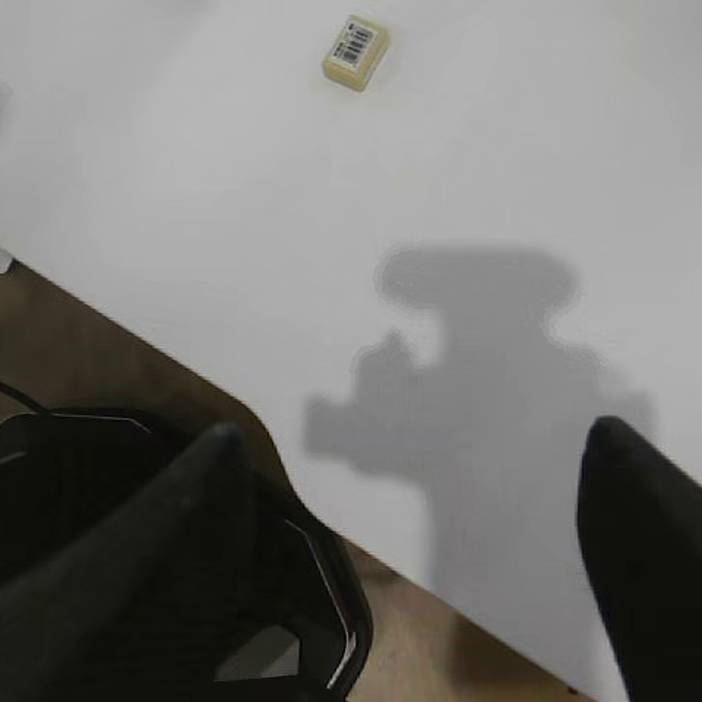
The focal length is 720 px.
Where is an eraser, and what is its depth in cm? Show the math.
Location: (357, 51)
Endpoints: (334, 41), (377, 64)
Size in the image = √((377 - 334)² + (64 - 41)²) = 49 px
Physical size ≈ 2.3 cm
Distance from the camera = focal length × physical size / size in the image = 720 × 2.3 / 49 = 33.8 cm
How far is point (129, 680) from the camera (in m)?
0.072
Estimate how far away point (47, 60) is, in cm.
36.0
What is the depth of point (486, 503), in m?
0.302
